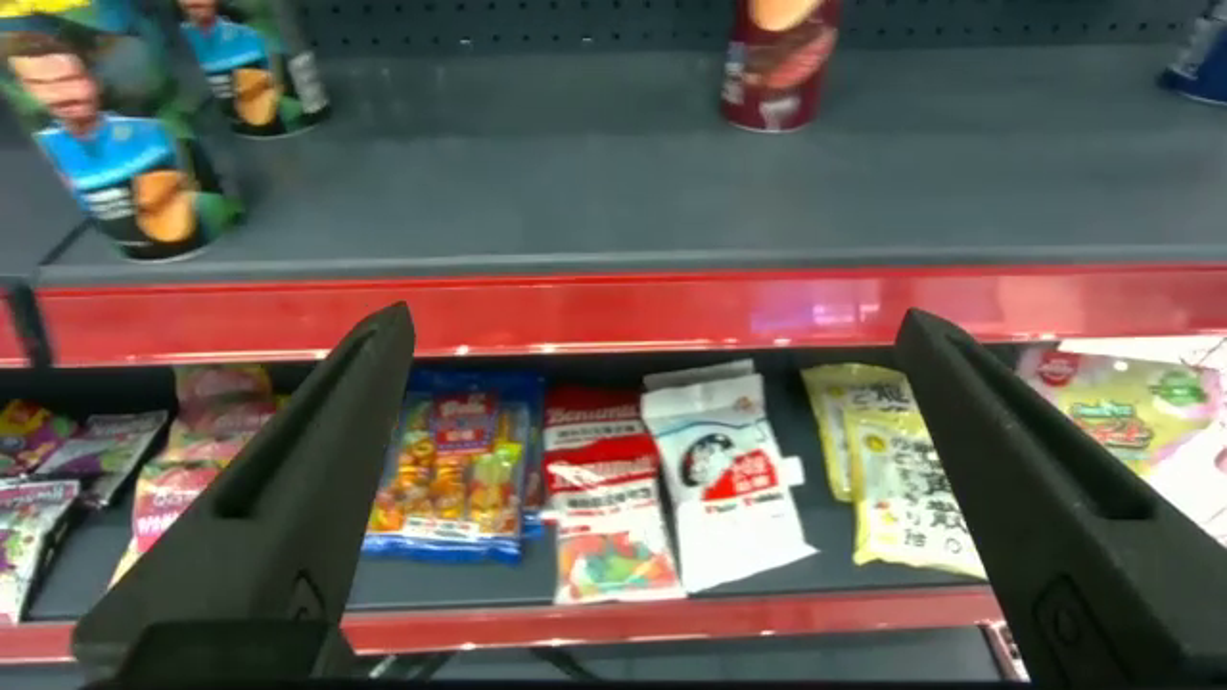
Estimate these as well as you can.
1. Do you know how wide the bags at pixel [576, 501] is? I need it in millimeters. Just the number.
115
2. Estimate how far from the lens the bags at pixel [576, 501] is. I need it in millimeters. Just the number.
632
